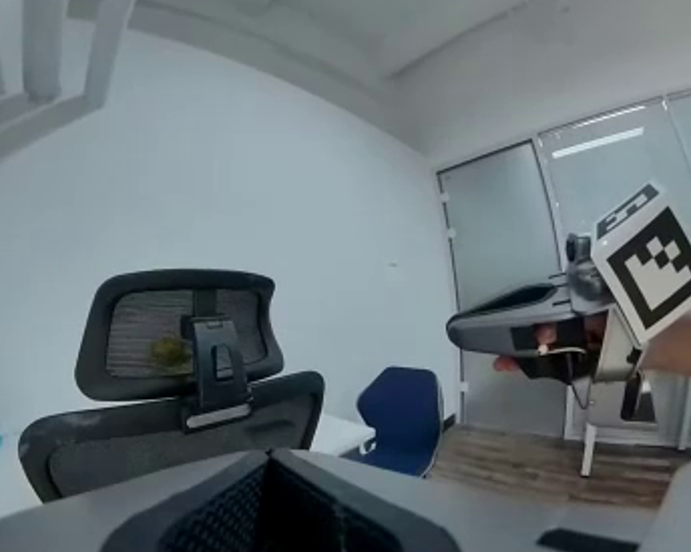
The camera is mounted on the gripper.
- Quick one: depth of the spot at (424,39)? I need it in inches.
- Roughly 88.8 in from the viewpoint.
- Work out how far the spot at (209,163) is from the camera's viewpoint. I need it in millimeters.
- 1178 mm.
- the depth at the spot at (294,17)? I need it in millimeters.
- It's roughly 1832 mm from the lens.
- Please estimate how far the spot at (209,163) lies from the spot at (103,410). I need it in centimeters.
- Somewhere around 116.6 cm.
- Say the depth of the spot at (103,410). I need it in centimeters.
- Somewhere near 26.2 cm.
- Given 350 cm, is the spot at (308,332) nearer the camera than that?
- Yep
